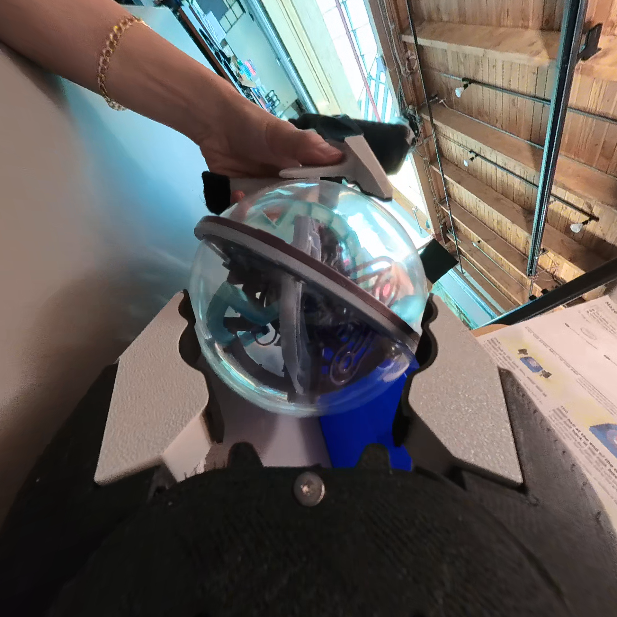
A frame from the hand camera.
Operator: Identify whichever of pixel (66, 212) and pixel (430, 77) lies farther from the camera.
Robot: Pixel (430, 77)
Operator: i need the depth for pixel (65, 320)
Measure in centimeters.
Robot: 12.1 cm
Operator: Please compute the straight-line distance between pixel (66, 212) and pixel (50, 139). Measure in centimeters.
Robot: 6.6 cm
